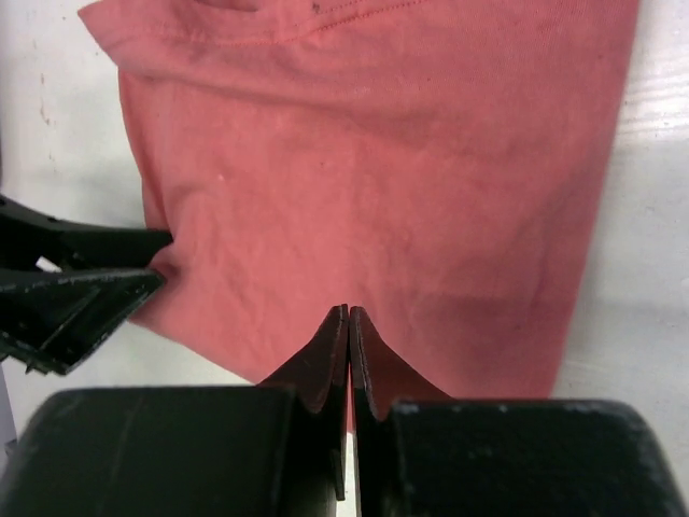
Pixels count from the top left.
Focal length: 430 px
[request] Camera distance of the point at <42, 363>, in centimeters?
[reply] 25.2 cm
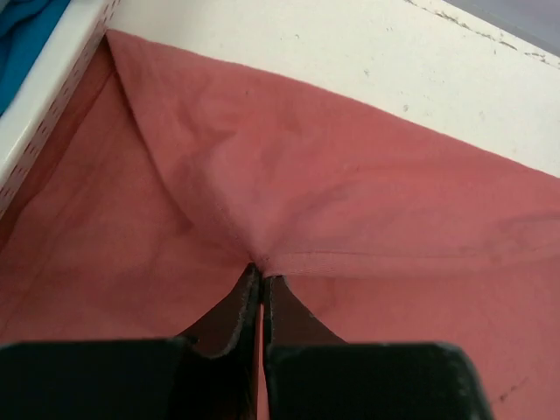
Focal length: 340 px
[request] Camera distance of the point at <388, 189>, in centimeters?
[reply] 25.7 cm
